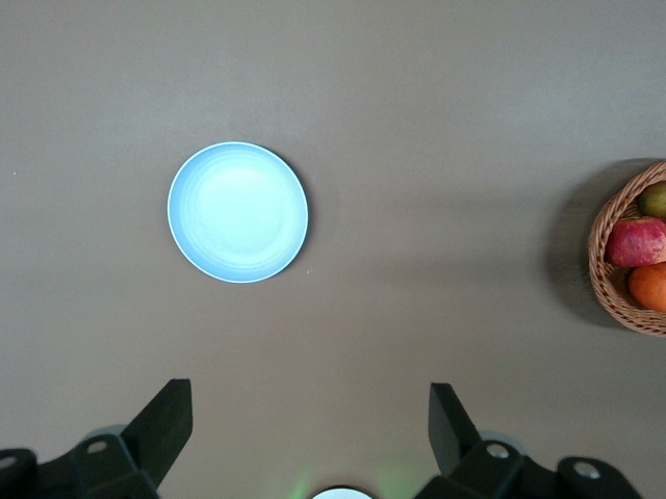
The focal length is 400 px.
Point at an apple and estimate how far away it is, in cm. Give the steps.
Pixel: (637, 239)
Edges: (635, 217), (635, 266)
Size in pixels = 266 - 217 = 49 px
True size ≈ 6.2 cm
Distance from the camera = focal length * true size / size in pixels = 400 * 6.2 / 49 = 50.6 cm
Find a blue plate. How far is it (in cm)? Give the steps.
Pixel: (236, 210)
Edges: (237, 142), (237, 282)
Size in pixels = 282 - 142 = 140 px
True size ≈ 19.7 cm
Distance from the camera = focal length * true size / size in pixels = 400 * 19.7 / 140 = 56.3 cm
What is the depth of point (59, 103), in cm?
55.9
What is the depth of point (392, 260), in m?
0.594
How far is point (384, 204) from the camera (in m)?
0.576
